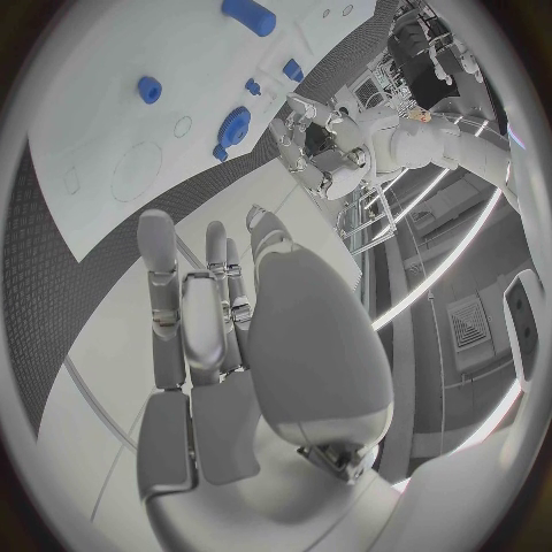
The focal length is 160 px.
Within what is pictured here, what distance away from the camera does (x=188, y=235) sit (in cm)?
98.3

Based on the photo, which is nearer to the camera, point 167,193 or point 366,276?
point 167,193

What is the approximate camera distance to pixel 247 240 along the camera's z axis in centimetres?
108.0

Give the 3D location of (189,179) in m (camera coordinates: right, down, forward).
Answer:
(-0.144, -0.134, 0.230)

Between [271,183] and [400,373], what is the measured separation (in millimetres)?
2368

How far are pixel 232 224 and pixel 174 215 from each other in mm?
800

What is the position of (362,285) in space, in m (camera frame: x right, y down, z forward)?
(1.696, 0.153, 2.577)

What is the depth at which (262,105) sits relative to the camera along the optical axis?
21.2cm

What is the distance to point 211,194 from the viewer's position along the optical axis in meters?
0.377

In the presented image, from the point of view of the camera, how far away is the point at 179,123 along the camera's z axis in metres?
0.120

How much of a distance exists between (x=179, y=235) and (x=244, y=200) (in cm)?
49.5

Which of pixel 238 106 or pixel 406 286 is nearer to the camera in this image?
pixel 238 106

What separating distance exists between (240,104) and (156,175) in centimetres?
14.3

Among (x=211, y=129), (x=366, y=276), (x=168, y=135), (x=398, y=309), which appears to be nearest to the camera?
(x=168, y=135)

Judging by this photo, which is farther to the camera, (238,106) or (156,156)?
(238,106)

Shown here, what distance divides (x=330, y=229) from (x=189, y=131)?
125.3 centimetres

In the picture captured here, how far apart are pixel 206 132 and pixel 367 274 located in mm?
3033

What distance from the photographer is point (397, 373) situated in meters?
1.514

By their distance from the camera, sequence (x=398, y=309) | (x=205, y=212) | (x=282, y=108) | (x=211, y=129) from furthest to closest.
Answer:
(x=398, y=309) → (x=205, y=212) → (x=282, y=108) → (x=211, y=129)

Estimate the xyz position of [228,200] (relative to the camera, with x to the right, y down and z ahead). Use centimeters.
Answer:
(-30.4, -42.4, 102.3)

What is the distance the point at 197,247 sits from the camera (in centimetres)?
101.0

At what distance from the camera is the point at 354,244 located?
9.652 feet

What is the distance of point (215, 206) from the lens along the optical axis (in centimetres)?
100.8
